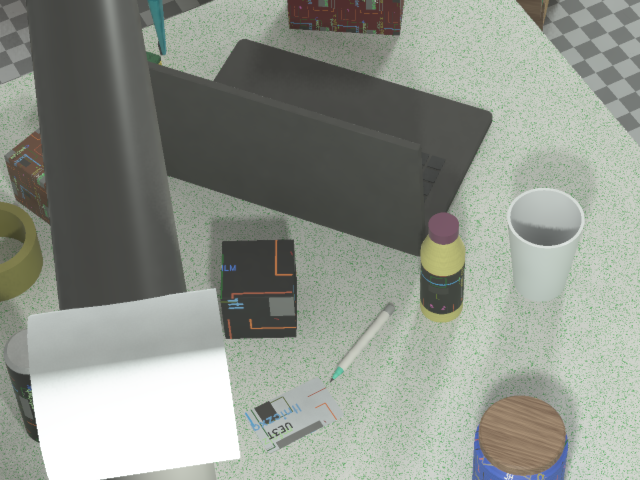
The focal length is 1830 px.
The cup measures 7cm across.
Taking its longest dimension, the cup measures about 12cm.
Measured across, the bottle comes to 4cm.
